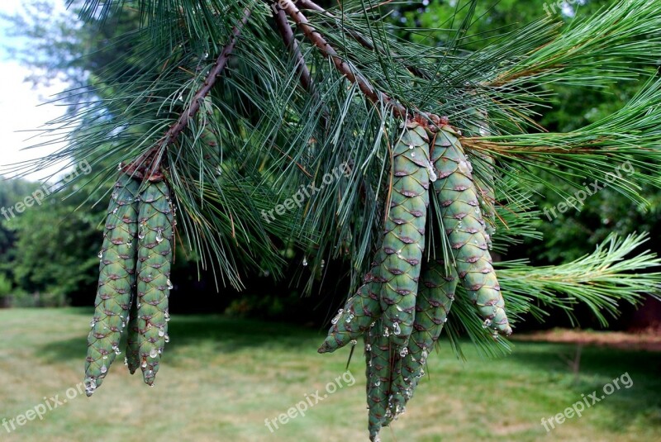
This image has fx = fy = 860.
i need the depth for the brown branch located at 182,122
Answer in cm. 65.4 cm
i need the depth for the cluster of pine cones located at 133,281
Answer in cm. 59.1 cm
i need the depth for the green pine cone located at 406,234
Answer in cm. 51.3 cm
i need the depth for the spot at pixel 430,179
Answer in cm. 53.3 cm
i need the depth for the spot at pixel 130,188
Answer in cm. 60.6 cm
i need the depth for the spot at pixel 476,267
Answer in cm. 50.9 cm
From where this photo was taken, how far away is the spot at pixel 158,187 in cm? 60.3 cm
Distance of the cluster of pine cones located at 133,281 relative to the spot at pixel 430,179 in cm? 21.5 cm
